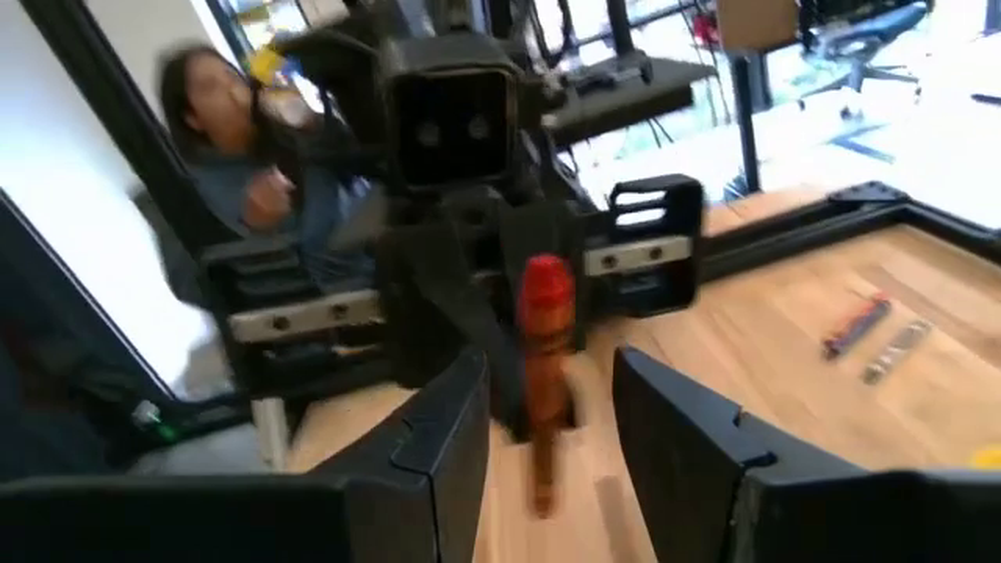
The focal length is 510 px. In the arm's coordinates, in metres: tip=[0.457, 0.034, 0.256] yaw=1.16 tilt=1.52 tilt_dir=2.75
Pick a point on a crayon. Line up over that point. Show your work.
Crayon: pixel (545, 338)
Spot straight below the gripper: (559, 368)
Offset right in the picture ≈ 0.000 m
Offset up in the picture ≈ -0.004 m
Picture right, in the arm's axes = (cos(yaw), sin(yaw)) = (cos(1.16), sin(1.16)) = (0.399, 0.917)
Picture up, in the arm's axes = (-sin(yaw), cos(yaw)) = (-0.917, 0.399)
Move = offset right * picture right + offset up * picture up = 0.000 * (0.399, 0.917) + (-0.004) * (-0.917, 0.399) = (0.004, -0.002) m
Target = tip + move = (0.457, 0.034) + (0.004, -0.002) = (0.461, 0.032) m
Distance to move = sqrt(0.004^2 + (-0.002)^2) = 0.004 m
Lined up before moving (within 0.02 m)? 0.004 < 0.02, so yes
